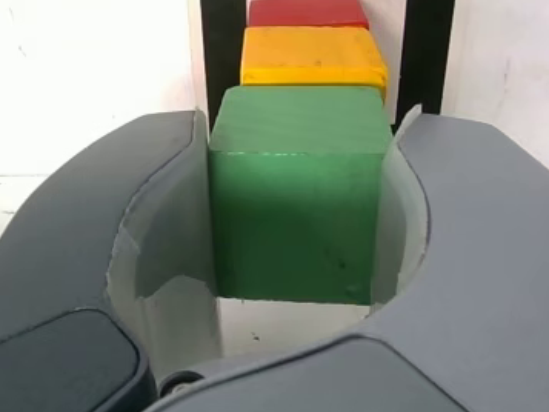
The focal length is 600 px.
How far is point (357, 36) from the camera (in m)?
0.184
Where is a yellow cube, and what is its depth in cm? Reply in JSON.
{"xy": [282, 56], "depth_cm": 16.8}
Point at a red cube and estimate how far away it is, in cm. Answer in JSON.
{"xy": [334, 9], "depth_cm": 21.1}
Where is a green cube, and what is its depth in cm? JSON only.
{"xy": [296, 152], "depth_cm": 11.6}
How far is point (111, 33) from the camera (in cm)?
24.5
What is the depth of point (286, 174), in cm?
11.7
